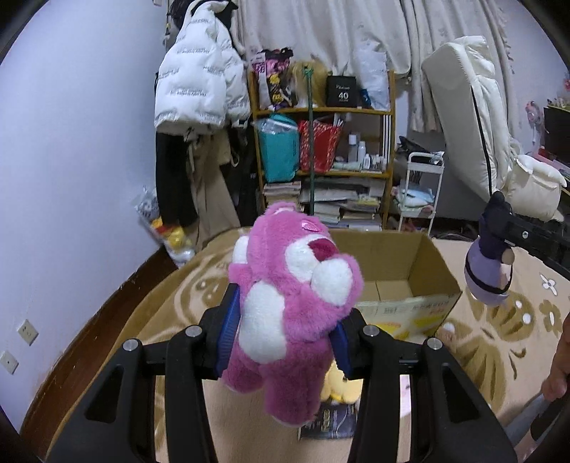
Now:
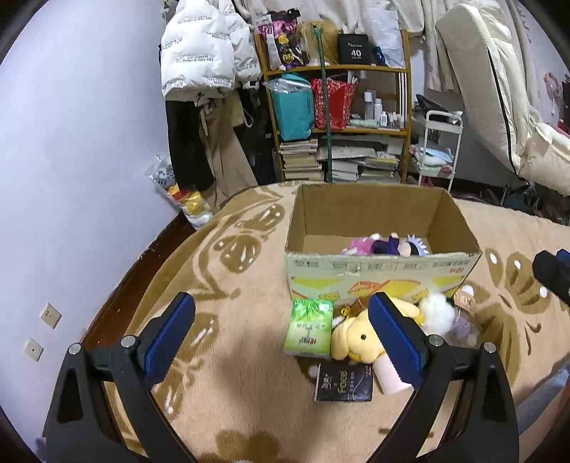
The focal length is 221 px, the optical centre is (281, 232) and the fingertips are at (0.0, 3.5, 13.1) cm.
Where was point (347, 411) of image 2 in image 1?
[330, 447]
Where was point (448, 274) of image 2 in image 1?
[429, 315]
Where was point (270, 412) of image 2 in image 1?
[253, 448]
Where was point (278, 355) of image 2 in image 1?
[260, 395]
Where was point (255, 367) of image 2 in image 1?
[237, 405]
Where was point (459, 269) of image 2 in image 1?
[439, 309]
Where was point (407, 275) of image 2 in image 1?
[387, 318]
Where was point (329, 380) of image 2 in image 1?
[312, 420]
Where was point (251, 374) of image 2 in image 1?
[233, 412]
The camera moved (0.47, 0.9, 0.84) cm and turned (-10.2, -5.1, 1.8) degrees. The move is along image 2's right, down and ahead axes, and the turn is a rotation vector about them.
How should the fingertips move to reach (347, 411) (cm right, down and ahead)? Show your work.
Match in image 1: (330, 447)
Lens distortion: too large to triangulate
Depth ≈ 18.2 cm
Right of the camera ≈ 7.6 cm
Down from the camera ≈ 20.7 cm
Offset = (right, down, depth) - fingertips = (7.6, 20.7, 18.2) - (0.0, 3.5, 13.1) = (7.6, 17.2, 5.1) cm
Between the fingers? no
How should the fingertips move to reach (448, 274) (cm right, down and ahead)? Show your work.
Match in image 1: (429, 315)
Lens distortion: too large to triangulate
Depth ≈ 21.0 cm
Right of the camera ≈ 20.6 cm
Down from the camera ≈ 5.1 cm
Offset = (right, down, depth) - fingertips = (20.6, 5.1, 21.0) - (0.0, 3.5, 13.1) = (20.6, 1.6, 7.9) cm
Between the fingers? no
